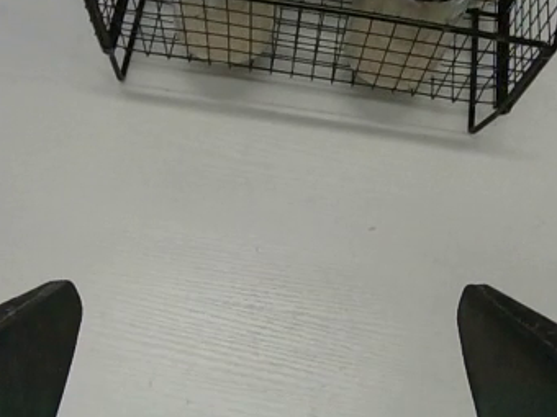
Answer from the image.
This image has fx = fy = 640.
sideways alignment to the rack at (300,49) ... right by 9 millimetres
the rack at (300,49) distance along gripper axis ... 295 millimetres
